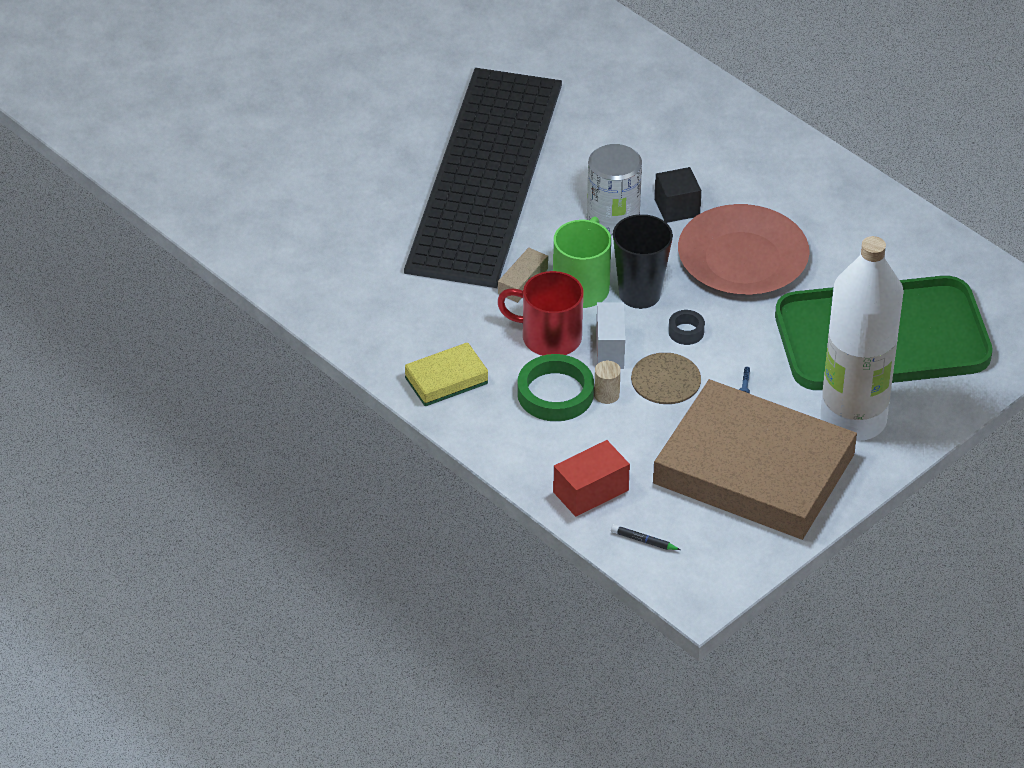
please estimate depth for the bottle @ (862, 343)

~4.15 m

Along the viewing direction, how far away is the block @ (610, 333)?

~4.34 m

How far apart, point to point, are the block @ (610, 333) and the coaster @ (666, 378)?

~0.10 m

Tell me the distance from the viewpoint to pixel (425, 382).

~4.31 m

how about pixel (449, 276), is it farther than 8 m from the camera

no

